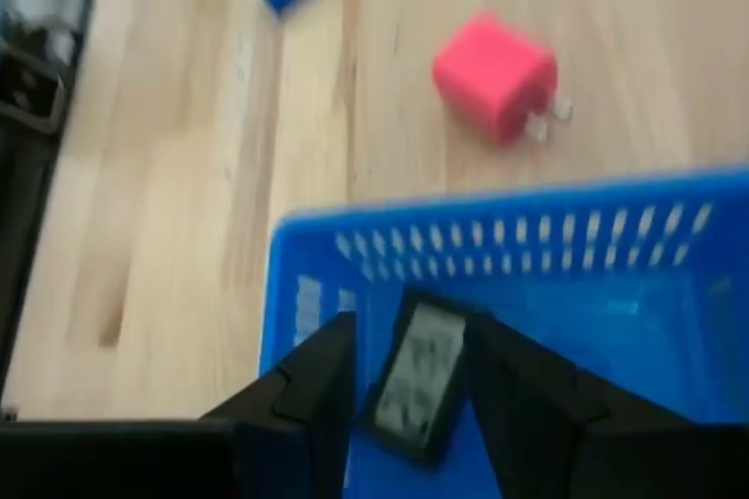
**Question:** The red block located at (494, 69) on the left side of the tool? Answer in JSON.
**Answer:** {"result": false}

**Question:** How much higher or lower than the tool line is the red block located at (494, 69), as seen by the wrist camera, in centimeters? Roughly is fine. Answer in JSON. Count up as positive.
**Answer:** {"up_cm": 6}

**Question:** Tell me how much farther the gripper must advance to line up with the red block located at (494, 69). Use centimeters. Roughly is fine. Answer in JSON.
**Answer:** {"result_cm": 9}

